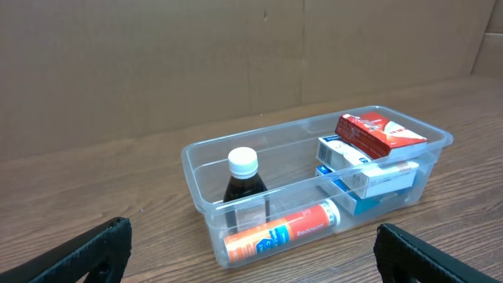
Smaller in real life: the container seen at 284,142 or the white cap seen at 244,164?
the white cap
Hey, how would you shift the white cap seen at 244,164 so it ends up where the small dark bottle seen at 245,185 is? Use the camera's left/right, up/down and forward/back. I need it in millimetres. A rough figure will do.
right by 1mm, down by 23mm, forward by 12mm
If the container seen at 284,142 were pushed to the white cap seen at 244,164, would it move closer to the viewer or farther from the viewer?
closer
